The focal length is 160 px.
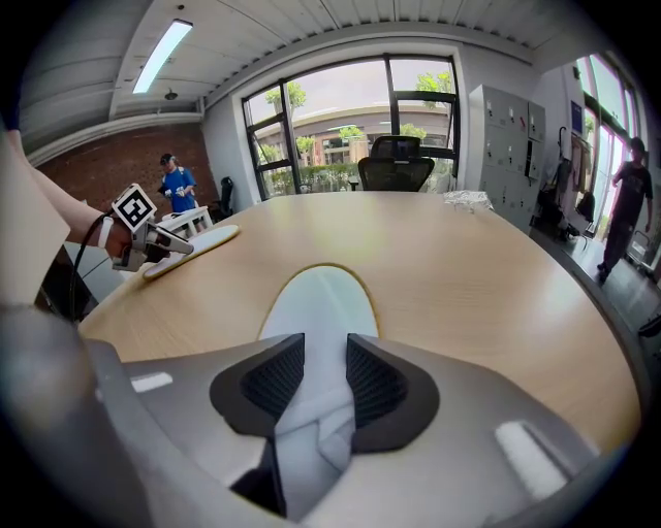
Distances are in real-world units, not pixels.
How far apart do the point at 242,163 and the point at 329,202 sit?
2.886 meters

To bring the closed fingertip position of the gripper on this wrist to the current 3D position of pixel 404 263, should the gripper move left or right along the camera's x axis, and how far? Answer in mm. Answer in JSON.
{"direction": "right", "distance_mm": 98}

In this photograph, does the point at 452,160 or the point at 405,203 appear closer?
the point at 405,203

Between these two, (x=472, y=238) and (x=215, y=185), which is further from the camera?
(x=215, y=185)

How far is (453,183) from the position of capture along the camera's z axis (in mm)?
1601

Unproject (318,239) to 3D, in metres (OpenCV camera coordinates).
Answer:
(-0.020, -0.032, 0.270)

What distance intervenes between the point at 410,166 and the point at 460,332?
1058 millimetres

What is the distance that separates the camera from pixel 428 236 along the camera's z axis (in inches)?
9.17

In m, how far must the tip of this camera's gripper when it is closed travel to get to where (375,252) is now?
0.141

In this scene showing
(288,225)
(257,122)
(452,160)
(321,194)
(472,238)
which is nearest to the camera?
(472,238)

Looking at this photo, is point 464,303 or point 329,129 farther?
point 329,129

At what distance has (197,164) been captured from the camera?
2290 millimetres

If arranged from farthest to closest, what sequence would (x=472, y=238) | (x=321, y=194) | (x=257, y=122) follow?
(x=257, y=122) → (x=321, y=194) → (x=472, y=238)

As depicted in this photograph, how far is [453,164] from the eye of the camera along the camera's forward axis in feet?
5.328

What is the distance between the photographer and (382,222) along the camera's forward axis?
30.8 cm

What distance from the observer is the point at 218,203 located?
9.172ft

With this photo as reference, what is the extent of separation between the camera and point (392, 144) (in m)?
0.768

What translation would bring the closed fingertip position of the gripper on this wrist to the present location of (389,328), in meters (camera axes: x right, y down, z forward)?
(0.054, 0.002, 0.004)

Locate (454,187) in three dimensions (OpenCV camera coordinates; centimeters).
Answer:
(167.1, -95.0, 162.4)

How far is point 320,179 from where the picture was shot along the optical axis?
247.3 cm

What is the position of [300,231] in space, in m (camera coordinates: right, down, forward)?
(-0.063, -0.055, 0.316)

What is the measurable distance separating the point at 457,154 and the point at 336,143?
5.810 feet

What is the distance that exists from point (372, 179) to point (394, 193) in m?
0.461

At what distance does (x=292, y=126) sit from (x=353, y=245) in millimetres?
2901

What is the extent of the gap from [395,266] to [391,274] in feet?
0.055

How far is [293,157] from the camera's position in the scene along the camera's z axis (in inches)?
89.74
